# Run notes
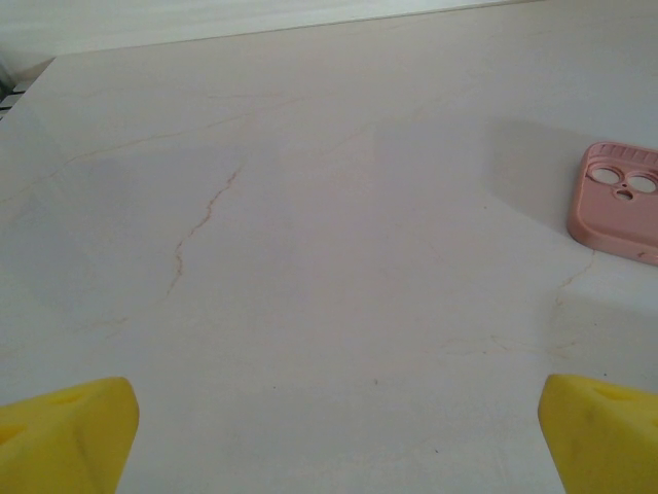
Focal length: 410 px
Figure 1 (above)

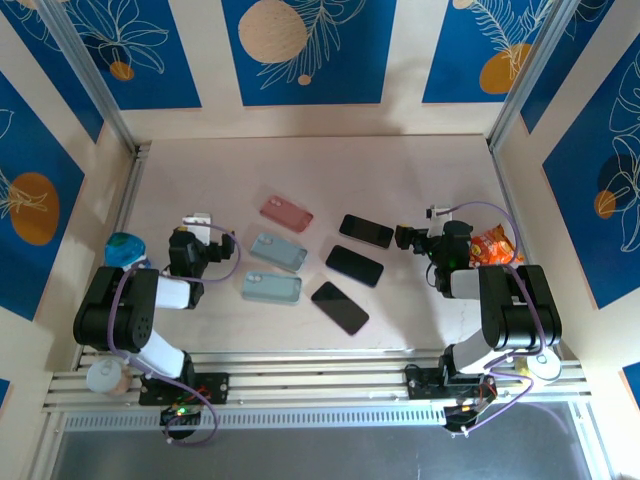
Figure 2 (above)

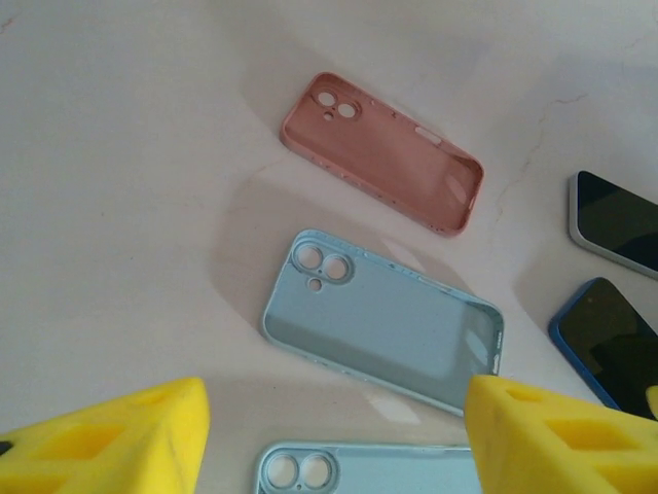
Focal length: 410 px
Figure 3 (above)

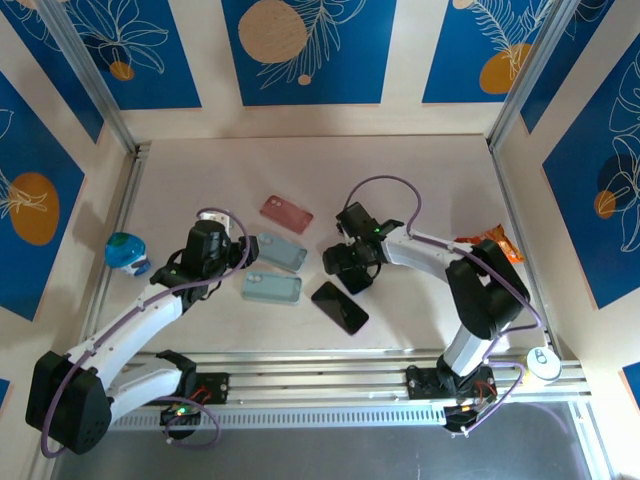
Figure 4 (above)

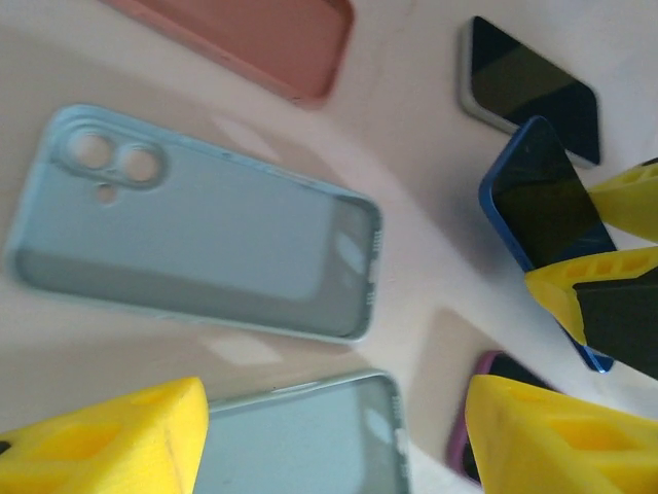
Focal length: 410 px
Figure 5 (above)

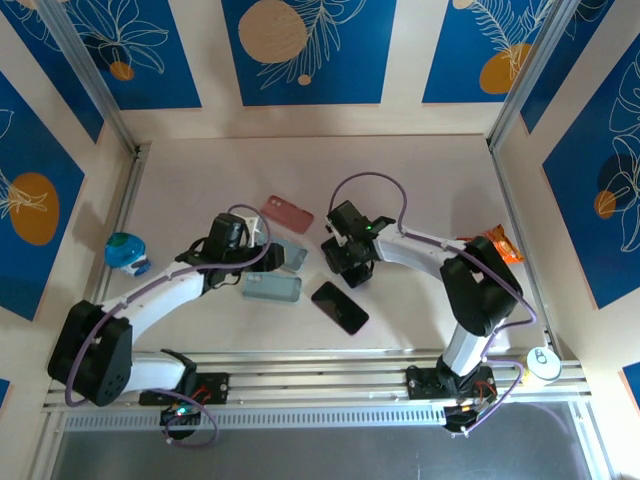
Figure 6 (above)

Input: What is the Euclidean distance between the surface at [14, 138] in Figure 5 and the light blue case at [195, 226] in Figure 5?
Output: 0.07 m
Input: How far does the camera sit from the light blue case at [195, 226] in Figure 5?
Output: 0.18 m
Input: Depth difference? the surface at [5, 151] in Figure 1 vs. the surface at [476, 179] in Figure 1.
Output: 0.07 m
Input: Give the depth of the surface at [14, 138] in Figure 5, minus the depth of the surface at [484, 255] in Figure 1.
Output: -0.05 m
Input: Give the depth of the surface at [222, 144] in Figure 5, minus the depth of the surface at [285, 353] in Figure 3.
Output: -0.04 m
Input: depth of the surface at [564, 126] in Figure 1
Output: 0.26 m
